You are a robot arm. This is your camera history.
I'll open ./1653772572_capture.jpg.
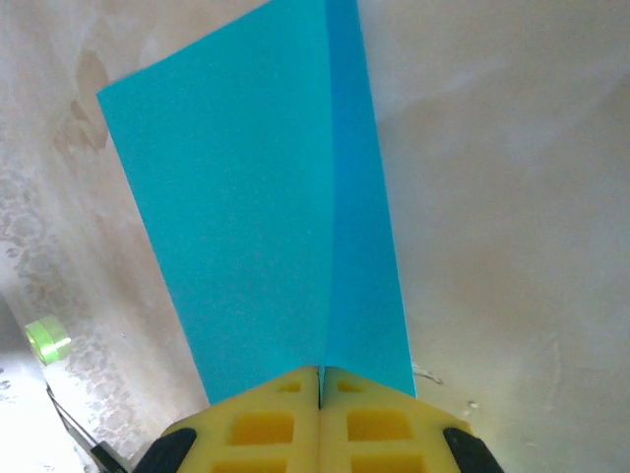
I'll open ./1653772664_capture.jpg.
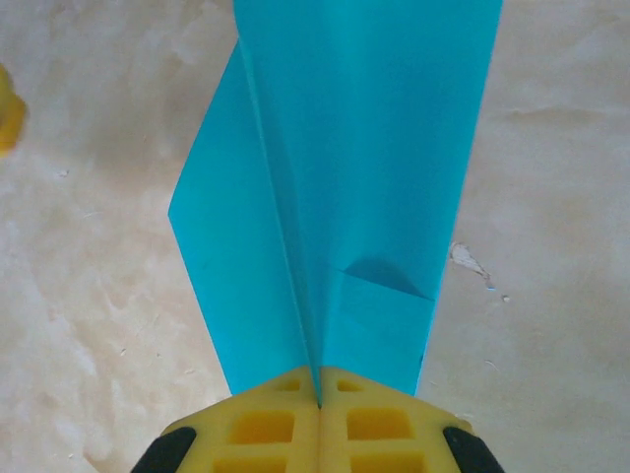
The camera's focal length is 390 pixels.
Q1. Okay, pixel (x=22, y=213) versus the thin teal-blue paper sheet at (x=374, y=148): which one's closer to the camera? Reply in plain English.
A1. Comparing how far pixel (x=22, y=213) and the thin teal-blue paper sheet at (x=374, y=148) are from the camera, the nearer is the thin teal-blue paper sheet at (x=374, y=148).

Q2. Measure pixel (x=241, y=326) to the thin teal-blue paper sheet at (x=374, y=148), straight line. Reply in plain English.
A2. The segment joining pixel (x=241, y=326) and the thin teal-blue paper sheet at (x=374, y=148) has a length of 7.1cm.

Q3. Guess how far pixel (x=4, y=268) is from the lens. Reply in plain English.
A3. By my estimate, pixel (x=4, y=268) is 18.1cm from the camera.

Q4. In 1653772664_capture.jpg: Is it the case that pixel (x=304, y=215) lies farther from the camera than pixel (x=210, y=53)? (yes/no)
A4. no

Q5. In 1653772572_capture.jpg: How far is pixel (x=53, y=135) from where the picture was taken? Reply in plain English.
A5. The distance from the camera to pixel (x=53, y=135) is 16.7cm.

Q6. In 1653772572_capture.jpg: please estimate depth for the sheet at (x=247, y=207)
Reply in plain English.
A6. Seen from the camera, the sheet at (x=247, y=207) lies at a depth of 9.6cm.

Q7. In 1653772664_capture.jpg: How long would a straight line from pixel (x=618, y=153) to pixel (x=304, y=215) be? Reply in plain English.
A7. The direct distance between pixel (x=618, y=153) and pixel (x=304, y=215) works out to 8.7cm.

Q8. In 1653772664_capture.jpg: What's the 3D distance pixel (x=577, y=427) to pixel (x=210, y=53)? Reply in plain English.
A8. The straight-line distance between pixel (x=577, y=427) and pixel (x=210, y=53) is 18.0cm.

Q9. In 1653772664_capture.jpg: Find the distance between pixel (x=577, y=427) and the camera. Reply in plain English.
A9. Measured from the camera, pixel (x=577, y=427) is 9.0cm away.

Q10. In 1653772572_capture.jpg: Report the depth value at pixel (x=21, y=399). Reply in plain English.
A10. The camera depth at pixel (x=21, y=399) is 57.1cm.

